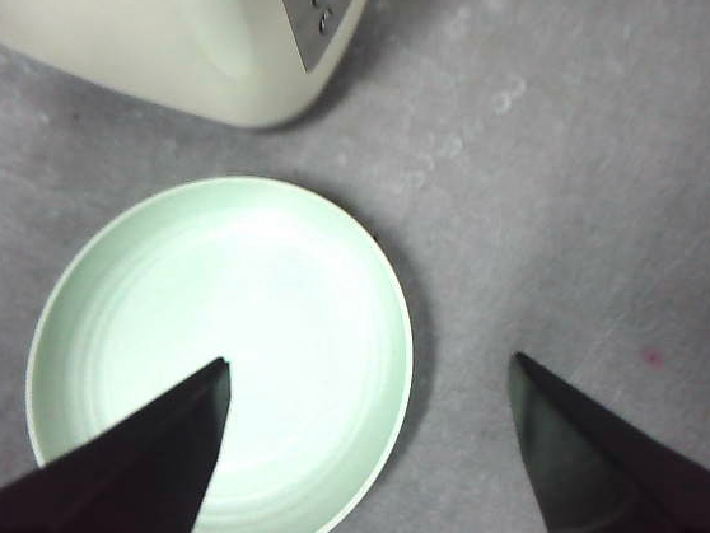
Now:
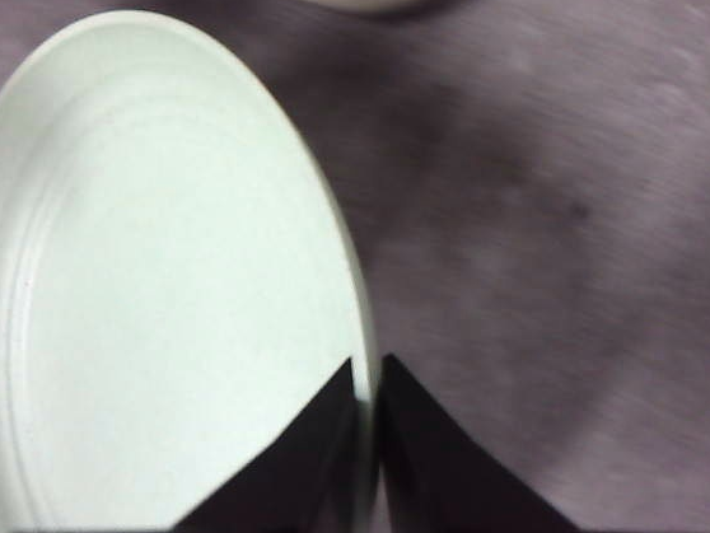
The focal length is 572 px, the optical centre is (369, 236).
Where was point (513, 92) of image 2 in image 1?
[339, 176]
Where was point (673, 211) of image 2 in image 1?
[425, 239]
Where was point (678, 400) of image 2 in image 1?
[433, 339]
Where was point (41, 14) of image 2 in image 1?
out of view
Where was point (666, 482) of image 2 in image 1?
[429, 385]
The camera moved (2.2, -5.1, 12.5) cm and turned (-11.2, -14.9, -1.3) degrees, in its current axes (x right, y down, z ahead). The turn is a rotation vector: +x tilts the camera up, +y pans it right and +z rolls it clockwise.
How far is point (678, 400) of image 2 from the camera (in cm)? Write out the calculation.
In image 1: (433, 339)
Lens distortion: small
With the camera's turn undone = (433, 339) rotated by (11.2, 14.9, 1.3) degrees = (589, 232)
Disparity in y = 232 − 400 = -168 px
Pixels from centre = 232 − 236 = -4 px
Depth = (focal length × move down − pixels from centre × move ahead) / disparity = (572 × (-5.1) − (-4) × 12.5) / (-168) = (-2917.2 − (-50)) / (-168) = -2867.2 / (-168) = 17.1 cm
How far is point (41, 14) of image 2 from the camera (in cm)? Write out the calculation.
In image 1: out of view, so can't triangulate
Depth by eye ≈ 29.0 cm
